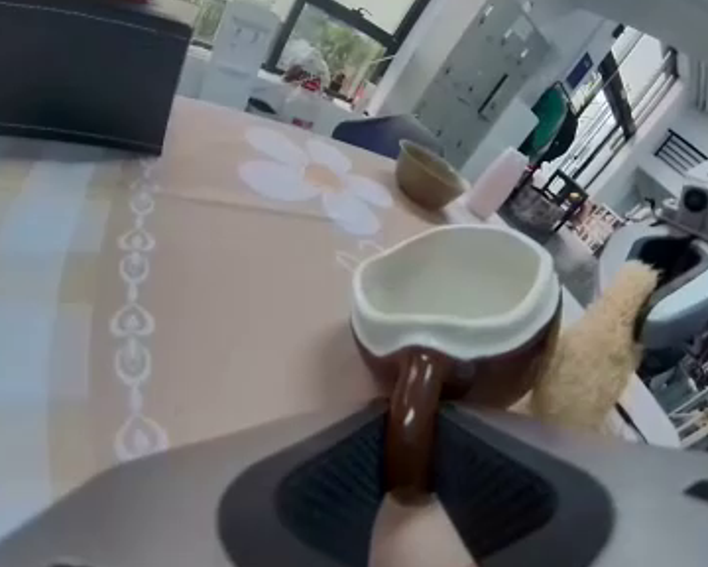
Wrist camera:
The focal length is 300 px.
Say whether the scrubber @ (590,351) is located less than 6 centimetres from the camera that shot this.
no
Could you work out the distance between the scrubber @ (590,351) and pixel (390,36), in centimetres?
282.1
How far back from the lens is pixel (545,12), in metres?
1.704
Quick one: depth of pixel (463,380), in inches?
4.2
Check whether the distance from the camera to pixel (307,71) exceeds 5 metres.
no
